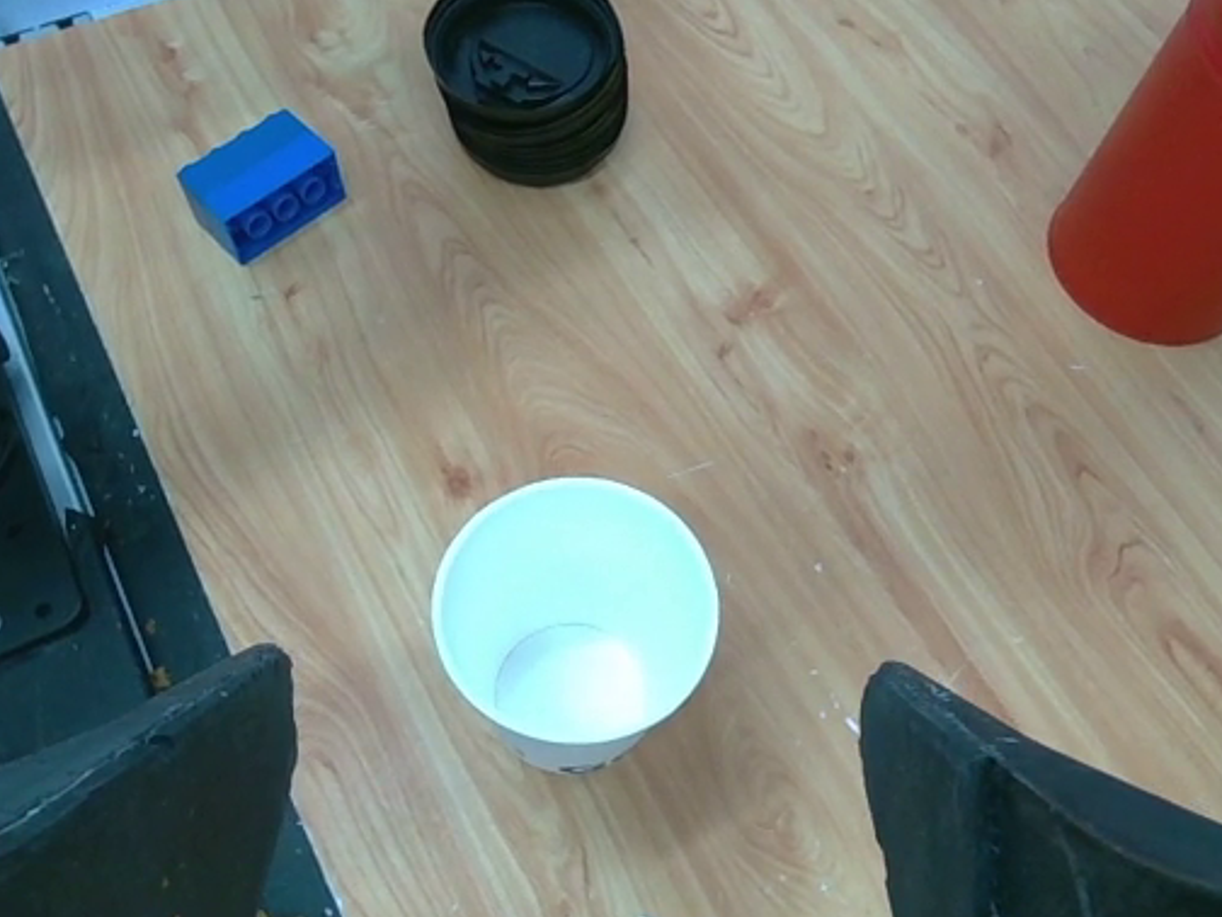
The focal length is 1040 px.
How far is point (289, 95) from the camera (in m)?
0.547
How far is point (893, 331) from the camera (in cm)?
50.8
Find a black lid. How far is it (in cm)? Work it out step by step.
Pixel: (524, 30)
Edges: (437, 77), (624, 77)
Span in the image = 624 - 437 = 187 px
Actual span ≈ 8.9 cm
Depth = focal length × actual span / span in the image = 1040 × 8.9 / 187 = 49.5 cm
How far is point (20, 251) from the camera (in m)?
0.513
